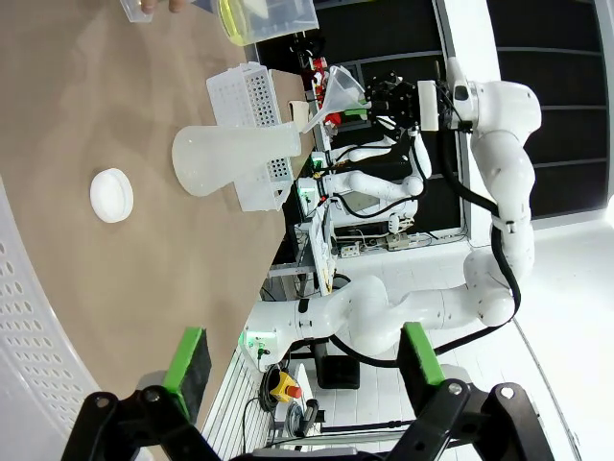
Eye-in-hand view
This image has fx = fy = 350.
Camera distance of the spot at pixel (197, 186) (centimeters)? Roughly is fine.
=> 46 centimetres
Given the spot at pixel (581, 263) and the spot at pixel (38, 263), return the one closer to the camera.
=> The spot at pixel (38, 263)
Which one is more distant from the lens: the spot at pixel (244, 346) or the spot at pixel (355, 37)?
=> The spot at pixel (355, 37)
Work out how far the spot at pixel (132, 286) is from the camera's viewpoint. [centimeters] Roughly is fine.
=> 33 centimetres
How far is the spot at pixel (163, 64) from me, looking through this camera (centimeters)? Roughly is fine.
=> 43 centimetres
Straight-line distance, the spot at pixel (38, 263) to the spot at pixel (581, 263) (centimeters)? Roughly is fine.
=> 480 centimetres
